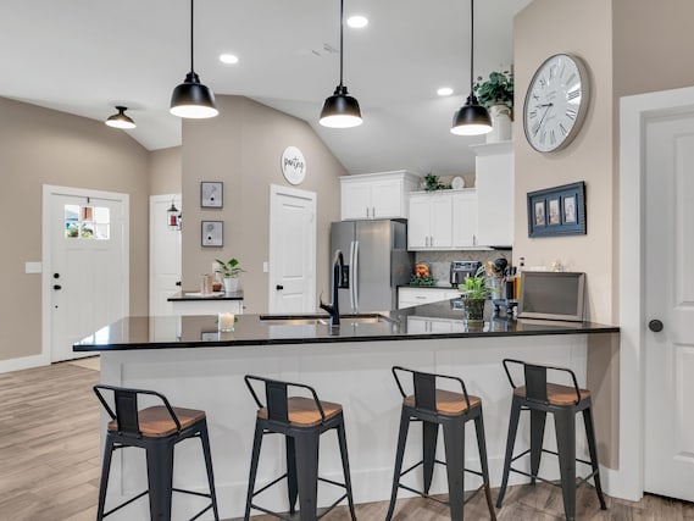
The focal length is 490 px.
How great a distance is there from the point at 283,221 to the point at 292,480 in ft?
12.2

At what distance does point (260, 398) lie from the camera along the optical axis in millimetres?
2355

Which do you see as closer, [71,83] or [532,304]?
[532,304]

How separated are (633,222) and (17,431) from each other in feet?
14.0

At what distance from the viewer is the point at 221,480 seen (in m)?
2.35

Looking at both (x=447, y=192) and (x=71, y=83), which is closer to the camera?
(x=71, y=83)

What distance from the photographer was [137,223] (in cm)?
665

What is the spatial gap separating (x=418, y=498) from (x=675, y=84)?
2479 mm

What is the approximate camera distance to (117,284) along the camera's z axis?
6.46 meters

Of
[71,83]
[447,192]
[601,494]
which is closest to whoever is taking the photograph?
[601,494]

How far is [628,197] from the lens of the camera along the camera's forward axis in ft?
8.30

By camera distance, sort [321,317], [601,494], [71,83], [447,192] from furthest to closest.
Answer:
[447,192], [71,83], [321,317], [601,494]

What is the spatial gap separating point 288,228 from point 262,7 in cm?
276

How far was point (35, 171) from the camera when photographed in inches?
217

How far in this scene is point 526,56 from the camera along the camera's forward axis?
10.5 ft

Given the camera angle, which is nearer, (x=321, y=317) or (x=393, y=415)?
(x=393, y=415)

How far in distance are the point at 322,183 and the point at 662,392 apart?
4.55 metres

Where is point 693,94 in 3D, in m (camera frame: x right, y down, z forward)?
(1.69, -0.81, 2.38)

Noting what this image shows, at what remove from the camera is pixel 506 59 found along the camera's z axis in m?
4.05

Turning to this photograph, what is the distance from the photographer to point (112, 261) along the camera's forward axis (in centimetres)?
642

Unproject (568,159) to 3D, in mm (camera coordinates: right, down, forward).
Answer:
(1290, -588, 2832)

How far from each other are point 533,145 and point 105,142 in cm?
532

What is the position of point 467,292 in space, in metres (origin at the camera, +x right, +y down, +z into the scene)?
(0.69, 0.18, 2.79)
